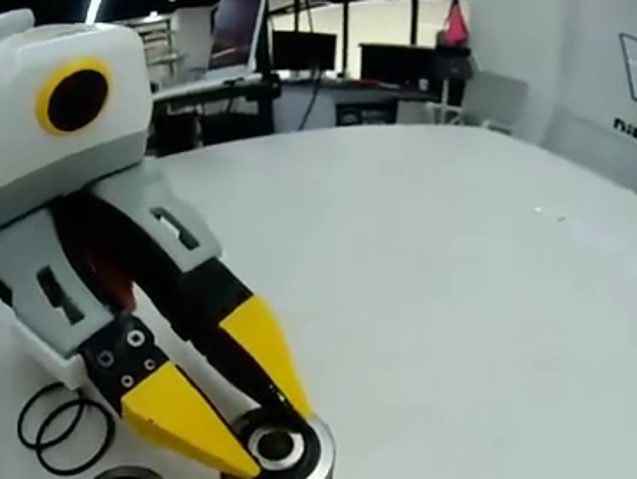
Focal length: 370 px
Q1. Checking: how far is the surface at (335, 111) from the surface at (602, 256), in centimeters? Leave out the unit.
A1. 194.6

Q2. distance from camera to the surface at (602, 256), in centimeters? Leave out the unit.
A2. 31.0

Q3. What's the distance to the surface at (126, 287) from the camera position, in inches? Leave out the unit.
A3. 5.6

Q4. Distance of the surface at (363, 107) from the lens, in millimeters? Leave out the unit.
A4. 2132

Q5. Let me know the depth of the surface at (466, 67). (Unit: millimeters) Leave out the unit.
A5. 2070

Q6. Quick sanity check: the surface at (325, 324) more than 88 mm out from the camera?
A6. Yep

